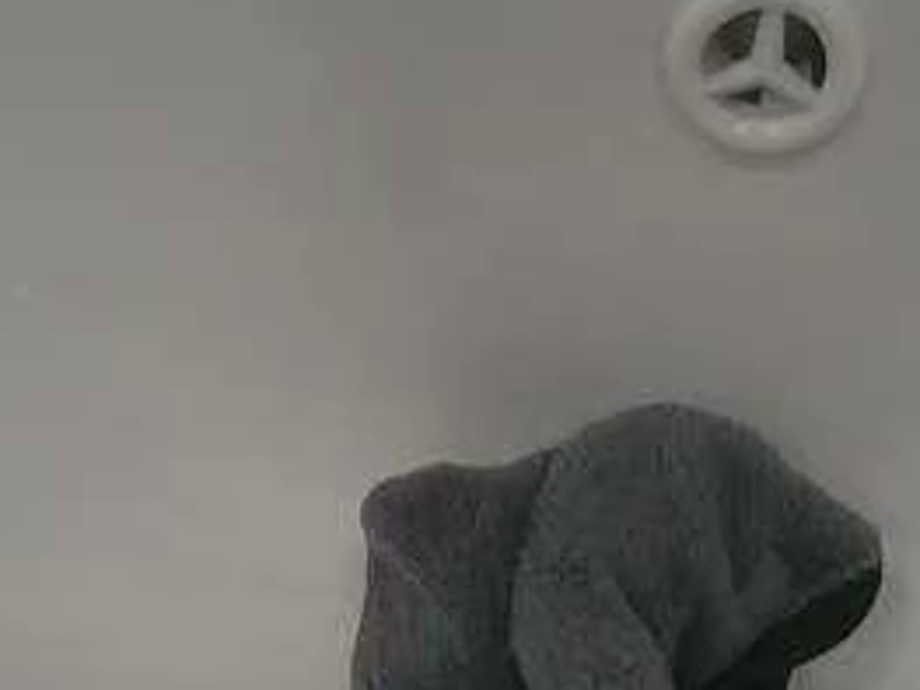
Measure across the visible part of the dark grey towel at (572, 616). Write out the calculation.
Real size ≈ 6.6 cm
Edges: (368, 548), (786, 688)
Size in pixels = √((786 - 368)² + (688 - 548)²) = 441 px
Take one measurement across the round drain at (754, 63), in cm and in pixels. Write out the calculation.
Real size ≈ 2.8 cm
Edges: (666, 63), (865, 63)
Size in pixels = 865 - 666 = 199 px
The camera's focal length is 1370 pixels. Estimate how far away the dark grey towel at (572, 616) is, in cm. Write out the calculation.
Depth = focal length × real size / size in pixels = 1370 × 6.6 / 441 = 20.5 cm
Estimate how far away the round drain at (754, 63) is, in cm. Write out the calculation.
Depth = focal length × real size / size in pixels = 1370 × 2.8 / 199 = 19.3 cm
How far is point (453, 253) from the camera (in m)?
0.223
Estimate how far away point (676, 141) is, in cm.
20.6
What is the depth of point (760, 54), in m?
0.195
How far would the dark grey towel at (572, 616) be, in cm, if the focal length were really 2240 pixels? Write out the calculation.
Depth = focal length × real size / size in pixels = 2240 × 6.6 / 441 = 33.5 cm
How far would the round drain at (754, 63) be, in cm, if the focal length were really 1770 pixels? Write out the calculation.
Depth = focal length × real size / size in pixels = 1770 × 2.8 / 199 = 24.9 cm
